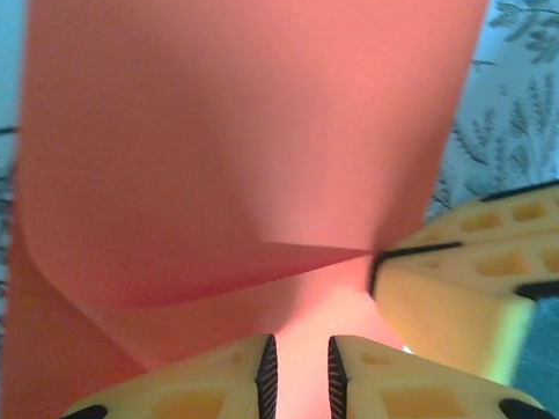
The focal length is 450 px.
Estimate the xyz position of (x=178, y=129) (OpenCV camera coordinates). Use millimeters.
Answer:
(-17, -13, 75)

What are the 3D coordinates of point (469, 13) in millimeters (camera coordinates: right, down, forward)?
(48, -49, 109)

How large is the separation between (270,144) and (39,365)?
0.054 meters

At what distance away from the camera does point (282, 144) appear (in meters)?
0.088

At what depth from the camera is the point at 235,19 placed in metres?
0.074

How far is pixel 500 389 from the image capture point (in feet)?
0.216

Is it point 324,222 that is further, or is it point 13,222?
point 324,222

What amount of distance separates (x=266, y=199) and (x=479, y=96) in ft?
0.241

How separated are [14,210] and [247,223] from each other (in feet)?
0.131

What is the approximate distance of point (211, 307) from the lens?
0.300 feet

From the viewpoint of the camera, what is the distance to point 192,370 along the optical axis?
7.5 centimetres

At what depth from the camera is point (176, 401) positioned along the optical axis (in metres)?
0.072

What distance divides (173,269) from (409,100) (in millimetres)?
66

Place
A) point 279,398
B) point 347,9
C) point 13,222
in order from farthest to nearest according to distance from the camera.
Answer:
point 279,398 → point 347,9 → point 13,222

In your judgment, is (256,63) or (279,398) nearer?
(256,63)

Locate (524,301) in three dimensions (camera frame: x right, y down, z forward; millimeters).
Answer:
(45, 17, 82)

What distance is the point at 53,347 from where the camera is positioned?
7.5 cm

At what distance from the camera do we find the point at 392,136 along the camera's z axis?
4.20 inches

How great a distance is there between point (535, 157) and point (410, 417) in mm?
121

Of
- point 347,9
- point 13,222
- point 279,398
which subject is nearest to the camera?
point 13,222

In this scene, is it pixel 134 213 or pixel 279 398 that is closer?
pixel 134 213

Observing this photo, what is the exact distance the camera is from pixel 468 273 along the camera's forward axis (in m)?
0.097

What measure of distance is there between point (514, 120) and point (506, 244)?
0.186 ft
